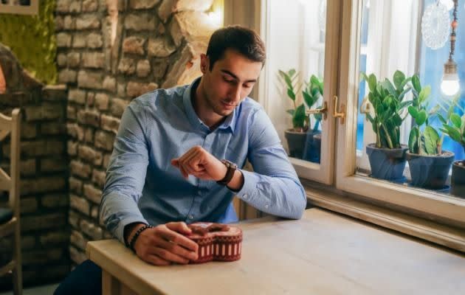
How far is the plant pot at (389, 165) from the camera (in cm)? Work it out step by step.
Opposite edges: (366, 151), (406, 151)
Actual size ≈ 14.6 cm
Apparent size = 406 - 366 = 40 px
Focal length ≈ 560 px
Depth = focal length * actual size / apparent size = 560 * 14.6 / 40 = 204.4 cm
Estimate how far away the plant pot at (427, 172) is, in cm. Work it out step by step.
Opposite edges: (406, 158), (454, 158)
Actual size ≈ 15.8 cm
Apparent size = 454 - 406 = 48 px
Depth = focal length * actual size / apparent size = 560 * 15.8 / 48 = 184.3 cm
